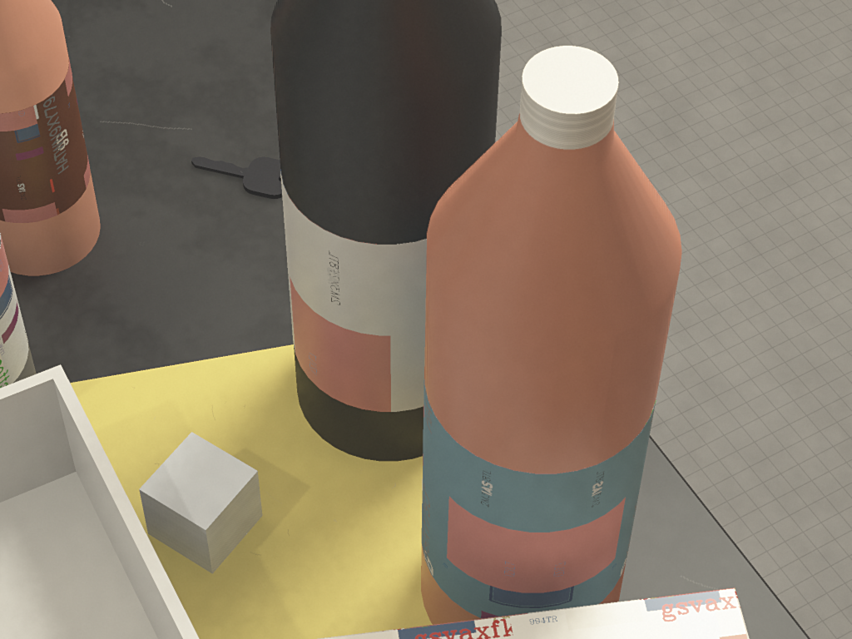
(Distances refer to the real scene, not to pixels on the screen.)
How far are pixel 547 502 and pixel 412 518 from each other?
0.164 m

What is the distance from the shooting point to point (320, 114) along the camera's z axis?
698mm

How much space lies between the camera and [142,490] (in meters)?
0.813

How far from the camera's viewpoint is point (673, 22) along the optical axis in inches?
88.35

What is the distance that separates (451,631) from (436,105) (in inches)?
7.89

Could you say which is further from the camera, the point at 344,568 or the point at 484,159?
the point at 344,568

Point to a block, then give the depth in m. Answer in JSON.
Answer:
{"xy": [201, 502], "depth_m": 0.810}

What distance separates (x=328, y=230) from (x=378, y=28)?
0.105 meters

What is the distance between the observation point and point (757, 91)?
217.5cm

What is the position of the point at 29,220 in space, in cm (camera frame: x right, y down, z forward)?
(-19.1, -4.8, 90.2)

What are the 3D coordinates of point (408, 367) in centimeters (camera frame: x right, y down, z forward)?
(-0.8, 2.1, 81.2)

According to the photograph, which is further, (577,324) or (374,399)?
(374,399)

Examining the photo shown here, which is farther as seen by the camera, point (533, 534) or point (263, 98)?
point (263, 98)

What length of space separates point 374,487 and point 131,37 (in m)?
0.327

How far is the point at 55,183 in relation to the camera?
89.1 centimetres

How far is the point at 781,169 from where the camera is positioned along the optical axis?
6.886 feet

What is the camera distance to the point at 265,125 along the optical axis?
100.1 centimetres

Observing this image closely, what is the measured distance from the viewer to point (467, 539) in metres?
0.732
